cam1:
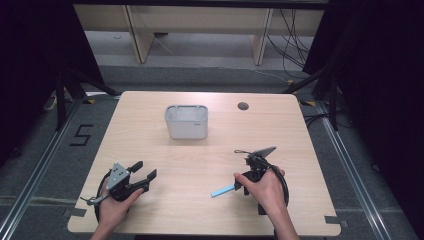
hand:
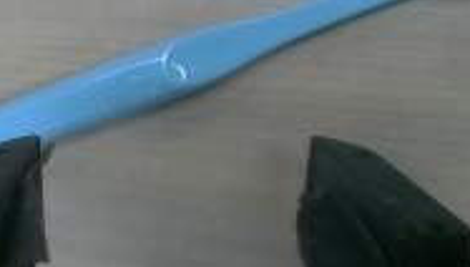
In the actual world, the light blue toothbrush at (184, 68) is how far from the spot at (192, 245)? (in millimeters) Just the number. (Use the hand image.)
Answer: 43
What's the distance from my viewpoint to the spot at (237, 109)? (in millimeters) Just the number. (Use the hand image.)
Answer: 128
